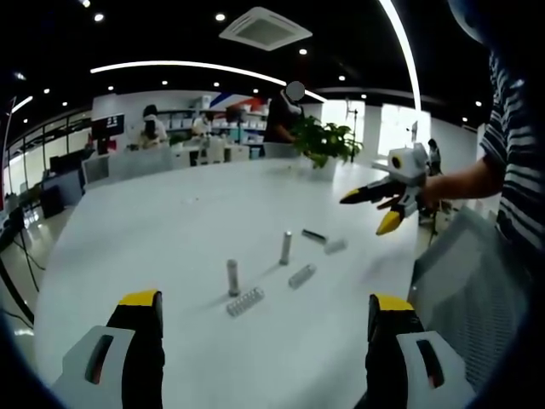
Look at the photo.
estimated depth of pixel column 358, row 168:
152.9 centimeters
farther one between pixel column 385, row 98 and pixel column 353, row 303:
pixel column 385, row 98
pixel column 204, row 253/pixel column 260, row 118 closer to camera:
pixel column 204, row 253
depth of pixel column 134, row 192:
59.8 centimeters
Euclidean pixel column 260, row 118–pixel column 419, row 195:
515.9 centimeters
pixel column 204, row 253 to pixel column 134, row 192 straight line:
56.0 centimeters
